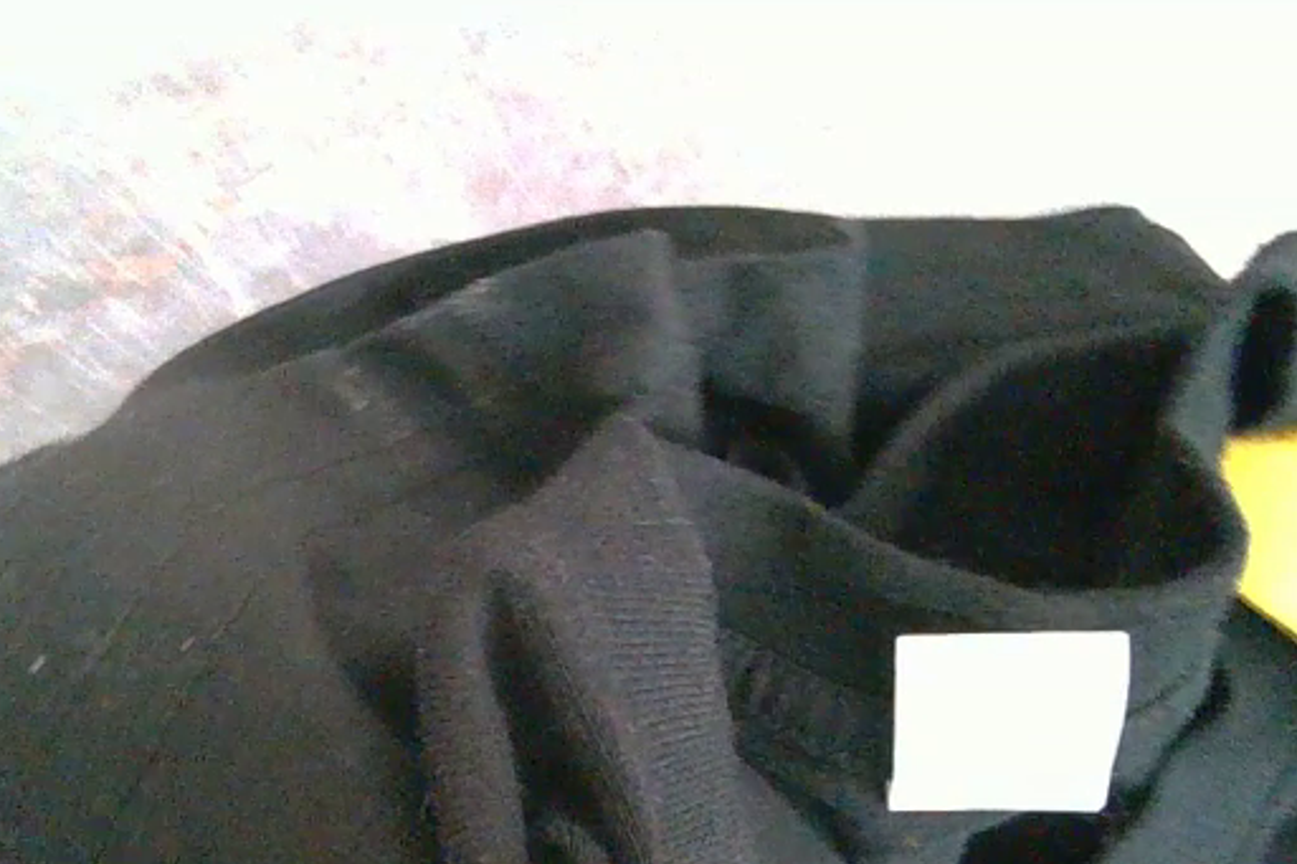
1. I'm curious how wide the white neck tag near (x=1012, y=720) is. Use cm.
2.6 centimetres
